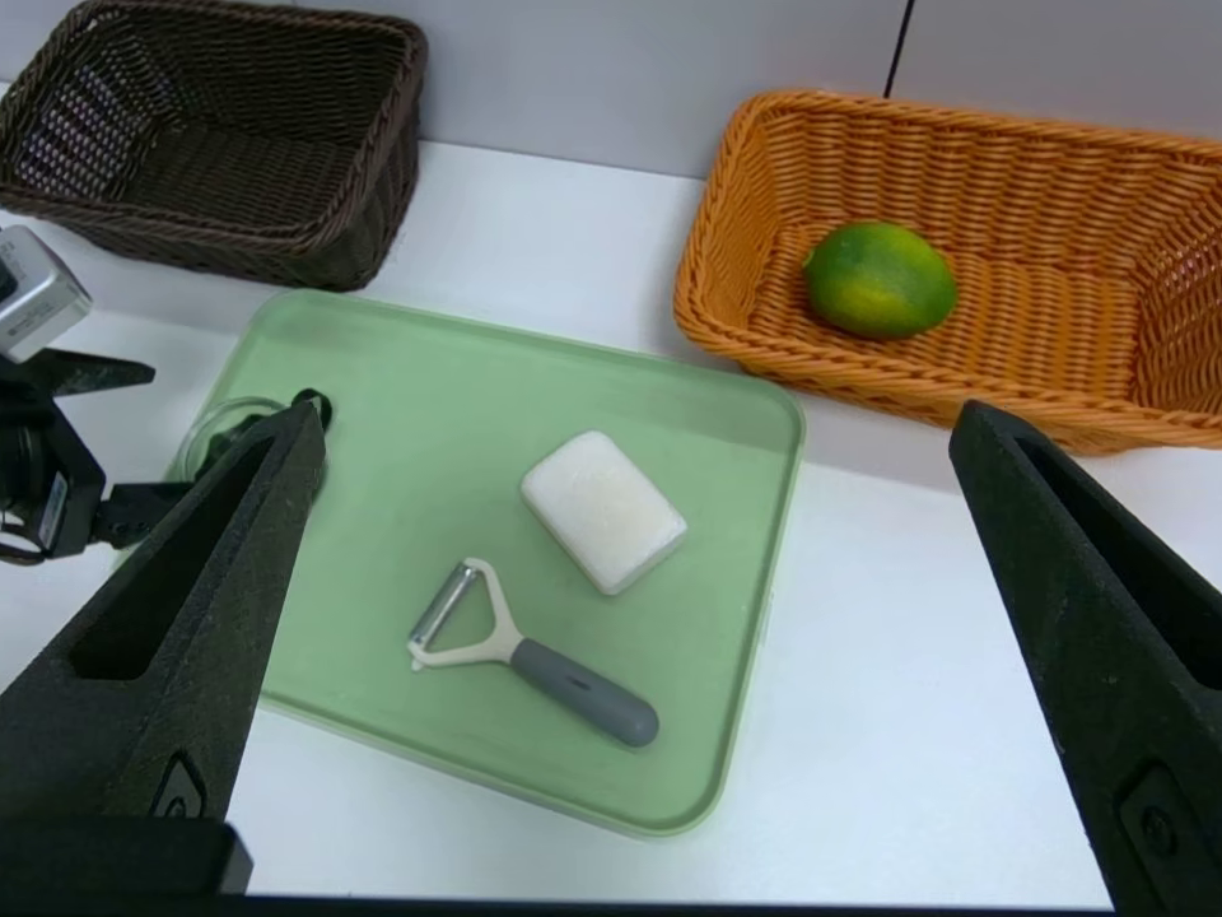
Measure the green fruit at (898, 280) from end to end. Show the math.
Real size ≈ 8.1 cm
Opposite edges: (805, 280), (955, 280)
Size in pixels = 955 - 805 = 150 px
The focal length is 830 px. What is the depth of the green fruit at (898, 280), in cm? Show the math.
Distance = focal length * real size / size in pixels = 830 * 8.1 / 150 = 44.8 cm
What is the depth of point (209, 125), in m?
0.67
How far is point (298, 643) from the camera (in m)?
0.48
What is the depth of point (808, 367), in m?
0.42
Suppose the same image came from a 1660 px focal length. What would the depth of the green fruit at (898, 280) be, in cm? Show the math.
Distance = focal length * real size / size in pixels = 1660 * 8.1 / 150 = 89.6 cm
